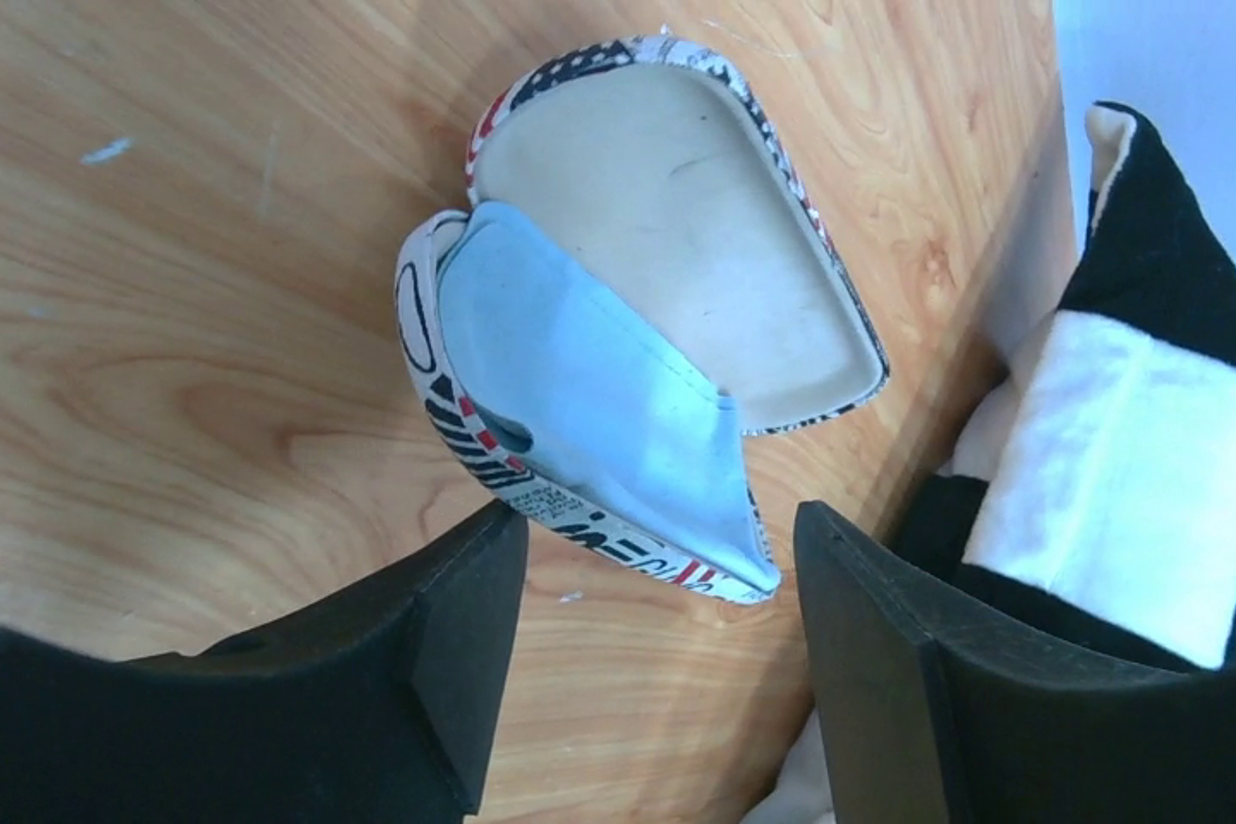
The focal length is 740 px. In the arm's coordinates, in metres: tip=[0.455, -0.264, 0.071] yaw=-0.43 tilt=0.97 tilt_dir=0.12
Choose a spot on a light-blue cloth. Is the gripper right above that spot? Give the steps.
Light-blue cloth: at (565, 364)
Going straight down, the gripper lands at: (663, 511)
Error right in the image ≈ -0.006 m
Error up in the image ≈ 0.028 m
Image right, in the arm's axes = (cos(yaw), sin(yaw)) = (cos(-0.43), sin(-0.43)) = (0.909, -0.417)
Image up, in the arm's axes = (-sin(yaw), cos(yaw)) = (0.417, 0.909)
Move = error right × image right + error up × image up = -0.006 × (0.909, -0.417) + 0.028 × (0.417, 0.909) = (0.006, 0.028) m
Goal = tip + move = (0.455, -0.264) + (0.006, 0.028) = (0.461, -0.236) m
Length of the move = √(0.006² + 0.028²) = 0.029 m
Lined up (within 0.02 m)? 0.029 ≥ 0.02, so no
